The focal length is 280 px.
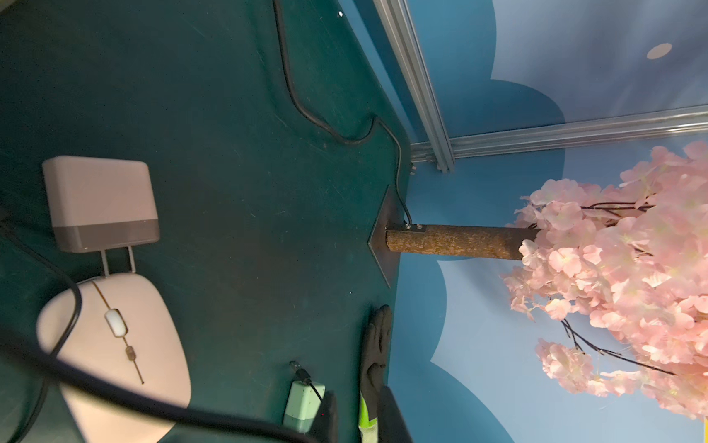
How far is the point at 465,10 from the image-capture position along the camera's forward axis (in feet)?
1.258

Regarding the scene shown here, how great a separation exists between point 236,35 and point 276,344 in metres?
0.273

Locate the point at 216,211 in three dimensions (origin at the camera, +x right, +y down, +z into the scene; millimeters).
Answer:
(-112, -6, 229)

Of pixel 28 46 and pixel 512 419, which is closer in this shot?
pixel 28 46

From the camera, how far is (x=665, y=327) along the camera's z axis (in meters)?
0.294

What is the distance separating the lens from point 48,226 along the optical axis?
14.7 centimetres

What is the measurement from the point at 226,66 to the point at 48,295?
0.188m

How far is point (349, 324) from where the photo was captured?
425 millimetres

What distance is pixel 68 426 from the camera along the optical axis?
150 millimetres

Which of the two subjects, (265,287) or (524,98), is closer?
(265,287)

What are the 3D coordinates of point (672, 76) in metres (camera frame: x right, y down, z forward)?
(0.488, -0.207, 0.430)

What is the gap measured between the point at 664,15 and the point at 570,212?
264 mm

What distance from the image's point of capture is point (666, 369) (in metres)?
0.335

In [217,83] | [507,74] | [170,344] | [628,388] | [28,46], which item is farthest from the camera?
[507,74]

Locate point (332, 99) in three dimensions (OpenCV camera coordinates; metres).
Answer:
(-0.029, -0.147, 0.370)

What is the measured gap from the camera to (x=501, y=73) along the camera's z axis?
0.470 m

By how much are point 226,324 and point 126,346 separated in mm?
84

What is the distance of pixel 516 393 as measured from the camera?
51.6 cm

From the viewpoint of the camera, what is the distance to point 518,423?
0.505 m

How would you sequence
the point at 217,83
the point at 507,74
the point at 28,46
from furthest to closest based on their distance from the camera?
the point at 507,74
the point at 217,83
the point at 28,46

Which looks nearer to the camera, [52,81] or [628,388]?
[52,81]

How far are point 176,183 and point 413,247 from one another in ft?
1.298

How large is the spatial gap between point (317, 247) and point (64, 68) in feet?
0.811
